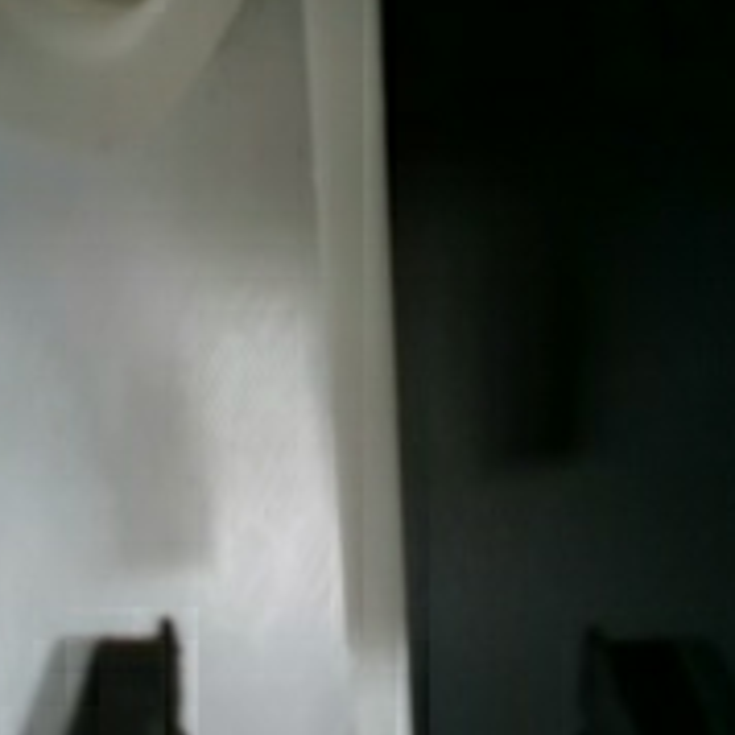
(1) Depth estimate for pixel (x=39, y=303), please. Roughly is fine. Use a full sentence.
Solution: The camera sees pixel (x=39, y=303) at a depth of 0.09 metres.
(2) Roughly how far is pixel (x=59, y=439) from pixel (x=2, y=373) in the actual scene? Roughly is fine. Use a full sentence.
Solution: The distance of pixel (x=59, y=439) from pixel (x=2, y=373) is about 0.01 metres.
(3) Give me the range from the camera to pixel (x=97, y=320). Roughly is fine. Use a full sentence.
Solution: Pixel (x=97, y=320) appears at a camera distance of 0.09 metres.
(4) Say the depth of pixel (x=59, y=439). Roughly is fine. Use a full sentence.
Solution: The image puts pixel (x=59, y=439) at a depth of 0.09 metres.
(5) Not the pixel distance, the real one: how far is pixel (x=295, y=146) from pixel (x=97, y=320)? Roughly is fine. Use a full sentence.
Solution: From pixel (x=295, y=146) to pixel (x=97, y=320) it is 0.03 metres.
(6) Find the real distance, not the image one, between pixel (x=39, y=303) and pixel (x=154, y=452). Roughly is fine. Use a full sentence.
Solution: The real-world distance between pixel (x=39, y=303) and pixel (x=154, y=452) is approximately 0.02 metres.
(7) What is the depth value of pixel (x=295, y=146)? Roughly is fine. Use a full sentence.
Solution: The image puts pixel (x=295, y=146) at a depth of 0.09 metres.
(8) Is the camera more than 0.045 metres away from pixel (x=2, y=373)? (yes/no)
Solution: Yes
